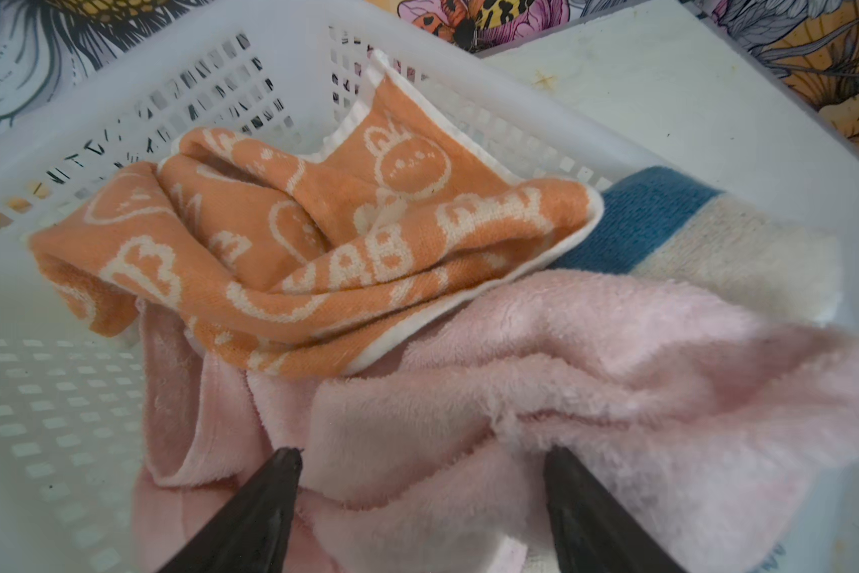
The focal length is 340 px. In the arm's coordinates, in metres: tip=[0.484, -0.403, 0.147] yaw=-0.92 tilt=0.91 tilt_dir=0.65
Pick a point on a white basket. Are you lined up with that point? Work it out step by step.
White basket: pixel (252, 66)
Where the gripper would land if lowered straight down: (419, 470)
Gap right in the image ≈ -0.110 m
Gap up in the image ≈ 0.219 m
Image right, in the arm's axes = (cos(yaw), sin(yaw)) = (cos(-0.92), sin(-0.92)) = (0.606, -0.796)
Image up, in the arm's axes = (-sin(yaw), cos(yaw)) = (0.796, 0.606)
Move = gap right × image right + gap up × image up = -0.110 × (0.606, -0.796) + 0.219 × (0.796, 0.606) = (0.108, 0.220) m
Target = tip + move = (0.484, -0.403) + (0.108, 0.220) = (0.592, -0.183) m
Distance to move = √(0.108² + 0.220²) = 0.245 m
Lined up (within 0.02 m)? 0.245 ≥ 0.02, so no
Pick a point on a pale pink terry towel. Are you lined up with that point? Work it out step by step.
Pale pink terry towel: pixel (704, 403)
Where the gripper would land if lowered straight down: (419, 470)
Gap right in the image ≈ 0.070 m
Gap up in the image ≈ 0.014 m
Image right, in the arm's axes = (cos(yaw), sin(yaw)) = (cos(-0.92), sin(-0.92)) = (0.606, -0.796)
Image up, in the arm's axes = (-sin(yaw), cos(yaw)) = (0.796, 0.606)
Move = gap right × image right + gap up × image up = 0.070 × (0.606, -0.796) + 0.014 × (0.796, 0.606) = (0.054, -0.047) m
Target = tip + move = (0.484, -0.403) + (0.054, -0.047) = (0.538, -0.450) m
Distance to move = √(0.054² + (-0.047)²) = 0.072 m
Lined up (within 0.02 m)? 0.072 ≥ 0.02, so no
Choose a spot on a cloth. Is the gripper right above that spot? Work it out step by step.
Cloth: pixel (232, 235)
Where the gripper would land if lowered straight down: (419, 470)
Gap right in the image ≈ -0.083 m
Gap up in the image ≈ 0.086 m
Image right, in the arm's axes = (cos(yaw), sin(yaw)) = (cos(-0.92), sin(-0.92)) = (0.606, -0.796)
Image up, in the arm's axes = (-sin(yaw), cos(yaw)) = (0.796, 0.606)
Move = gap right × image right + gap up × image up = -0.083 × (0.606, -0.796) + 0.086 × (0.796, 0.606) = (0.018, 0.118) m
Target = tip + move = (0.484, -0.403) + (0.018, 0.118) = (0.502, -0.285) m
Distance to move = √(0.018² + 0.118²) = 0.119 m
Lined up (within 0.02 m)? 0.119 ≥ 0.02, so no
